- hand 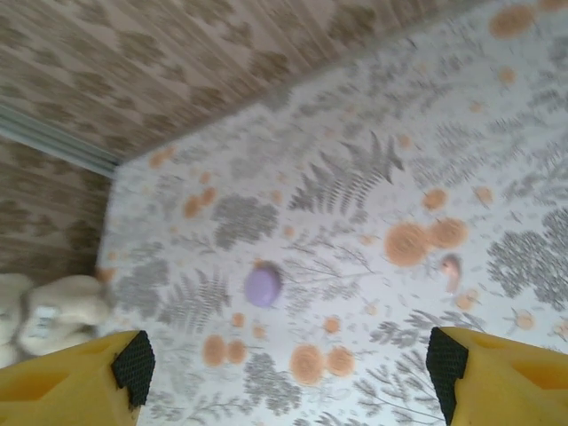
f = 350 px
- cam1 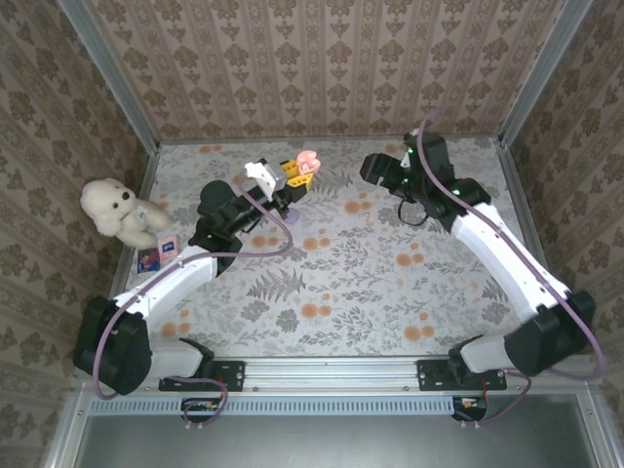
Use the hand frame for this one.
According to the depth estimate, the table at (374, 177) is 40.9 cm from the camera.
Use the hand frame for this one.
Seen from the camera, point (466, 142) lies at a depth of 36.0 cm.
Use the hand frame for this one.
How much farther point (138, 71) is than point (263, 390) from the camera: 15.8 cm.
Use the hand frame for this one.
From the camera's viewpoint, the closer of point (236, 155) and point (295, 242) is point (295, 242).
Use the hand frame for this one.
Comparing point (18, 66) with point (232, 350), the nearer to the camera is point (232, 350).
